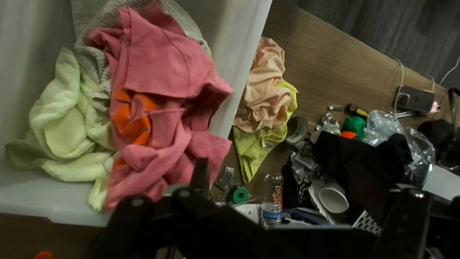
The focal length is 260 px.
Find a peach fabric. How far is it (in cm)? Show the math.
Pixel: (266, 99)
Endpoints: (257, 129), (282, 50)
Apparent size = √((282 - 257)² + (129 - 50)²) = 83 px
Actual size ≈ 21.5 cm
Distance from the camera = focal length · actual size / apparent size = 260 · 21.5 / 83 = 67.3 cm
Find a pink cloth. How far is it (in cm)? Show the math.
Pixel: (163, 69)
Endpoints: (110, 107), (229, 93)
Apparent size = √((229 - 110)² + (107 - 93)²) = 120 px
Actual size ≈ 15.1 cm
Distance from the camera = focal length · actual size / apparent size = 260 · 15.1 / 120 = 32.7 cm
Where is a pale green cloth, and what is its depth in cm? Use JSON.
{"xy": [66, 146], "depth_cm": 32.5}
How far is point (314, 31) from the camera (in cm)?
74.5
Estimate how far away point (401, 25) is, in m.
1.729
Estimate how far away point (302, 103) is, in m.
0.790
